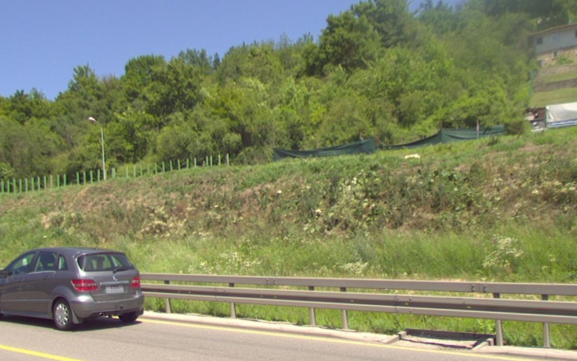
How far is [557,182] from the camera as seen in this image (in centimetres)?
2366

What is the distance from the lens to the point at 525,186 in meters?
24.1

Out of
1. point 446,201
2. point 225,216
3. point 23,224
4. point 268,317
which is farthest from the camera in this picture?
point 23,224

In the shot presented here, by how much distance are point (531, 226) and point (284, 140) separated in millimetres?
34736

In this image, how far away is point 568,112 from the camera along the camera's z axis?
33.6m

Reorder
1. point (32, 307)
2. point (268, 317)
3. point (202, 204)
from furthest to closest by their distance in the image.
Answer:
point (202, 204) > point (268, 317) > point (32, 307)

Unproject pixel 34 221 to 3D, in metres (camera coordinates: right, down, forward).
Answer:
(-17.10, 2.58, 37.70)

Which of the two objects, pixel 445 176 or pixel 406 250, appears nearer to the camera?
pixel 406 250

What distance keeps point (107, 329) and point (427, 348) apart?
529 cm

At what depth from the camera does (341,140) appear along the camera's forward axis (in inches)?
2060

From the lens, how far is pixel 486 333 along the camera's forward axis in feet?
31.3

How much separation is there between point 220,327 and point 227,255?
1413 centimetres

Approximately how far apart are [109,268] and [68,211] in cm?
2923

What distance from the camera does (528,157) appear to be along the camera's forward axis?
26634 millimetres

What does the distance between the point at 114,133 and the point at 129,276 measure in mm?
52538

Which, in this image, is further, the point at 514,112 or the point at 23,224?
the point at 514,112

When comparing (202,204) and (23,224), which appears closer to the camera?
(202,204)

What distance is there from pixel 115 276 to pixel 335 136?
4422cm

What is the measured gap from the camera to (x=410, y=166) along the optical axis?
2892 centimetres

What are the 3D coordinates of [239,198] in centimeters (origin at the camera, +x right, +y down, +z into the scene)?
(-262, 93, 3048)

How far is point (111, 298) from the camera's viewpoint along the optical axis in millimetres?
9647

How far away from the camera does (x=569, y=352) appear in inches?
320

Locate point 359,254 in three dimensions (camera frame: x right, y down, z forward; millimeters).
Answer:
(2465, 2556, 21059)
